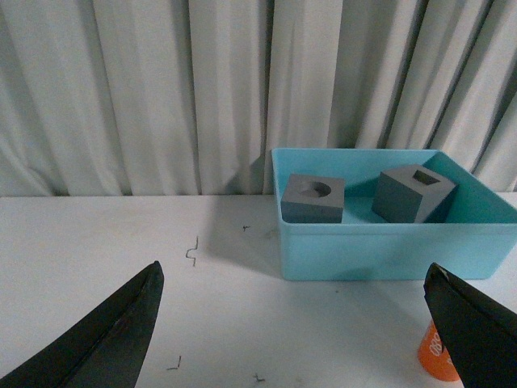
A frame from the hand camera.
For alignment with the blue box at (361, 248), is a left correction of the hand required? No
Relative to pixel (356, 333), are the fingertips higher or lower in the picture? Higher
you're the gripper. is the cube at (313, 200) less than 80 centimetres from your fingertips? Yes
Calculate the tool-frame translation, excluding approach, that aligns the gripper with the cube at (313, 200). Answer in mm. Right 69 millimetres, down 160 millimetres
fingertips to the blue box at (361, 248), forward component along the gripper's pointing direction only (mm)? 243 millimetres
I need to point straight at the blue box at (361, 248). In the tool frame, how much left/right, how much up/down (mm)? Right 122 millimetres, down 188 millimetres
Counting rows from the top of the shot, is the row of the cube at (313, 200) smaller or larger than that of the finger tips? Smaller
